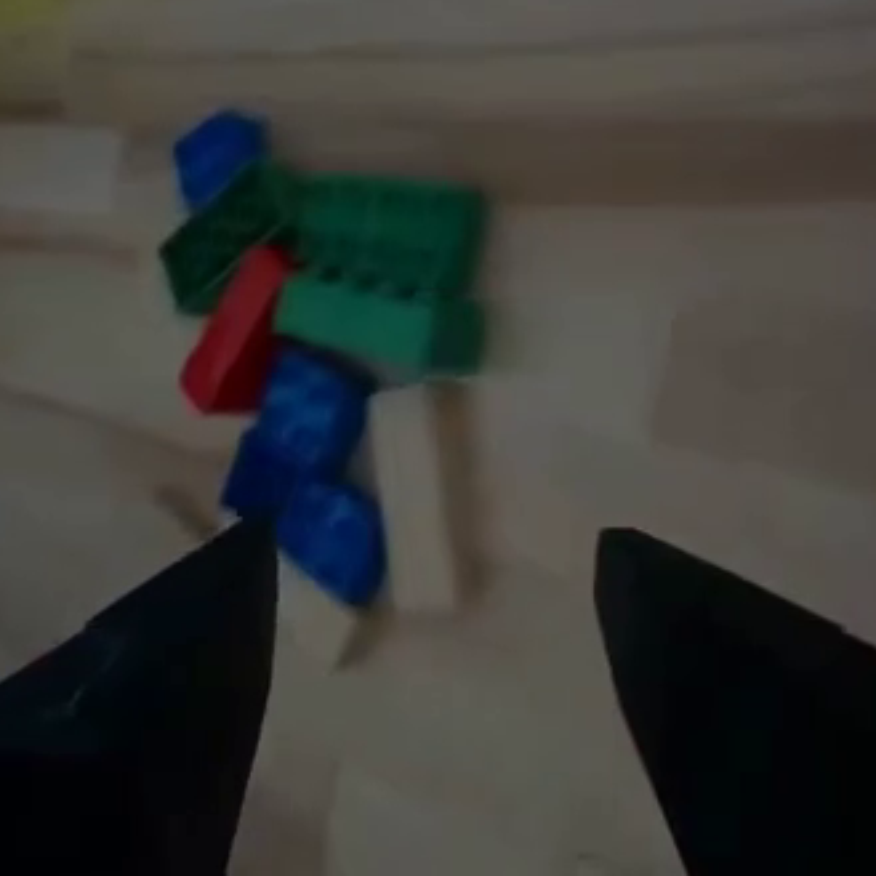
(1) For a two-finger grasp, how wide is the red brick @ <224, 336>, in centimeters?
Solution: About 2.7 cm.
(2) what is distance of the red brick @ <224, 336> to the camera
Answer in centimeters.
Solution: It's 31.3 cm away.
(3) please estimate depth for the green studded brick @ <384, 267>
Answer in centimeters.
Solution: About 28.4 cm from the camera.
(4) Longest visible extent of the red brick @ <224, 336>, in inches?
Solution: About 2.5 in.
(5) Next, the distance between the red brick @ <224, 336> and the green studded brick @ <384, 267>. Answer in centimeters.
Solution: Just about 6.7 cm.
